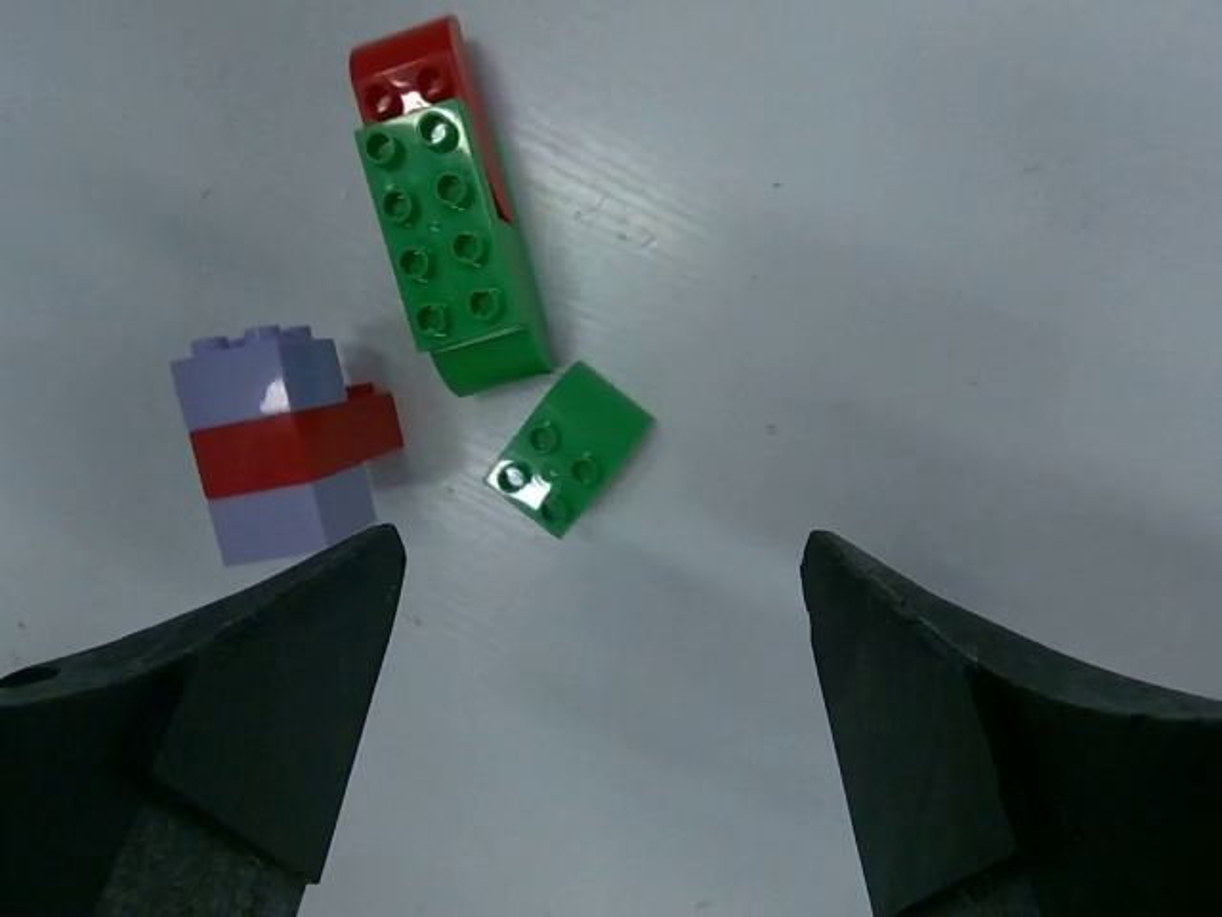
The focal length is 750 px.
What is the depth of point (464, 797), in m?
0.275
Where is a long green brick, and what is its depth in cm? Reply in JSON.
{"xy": [449, 241], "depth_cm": 20.5}
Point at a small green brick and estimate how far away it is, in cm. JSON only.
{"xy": [569, 447], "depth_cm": 23.2}
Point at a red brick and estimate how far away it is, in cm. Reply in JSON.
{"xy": [413, 69], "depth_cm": 20.7}
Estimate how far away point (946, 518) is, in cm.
23.9
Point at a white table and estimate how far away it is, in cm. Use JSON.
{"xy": [953, 287], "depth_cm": 22.7}
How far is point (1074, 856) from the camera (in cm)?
6.2
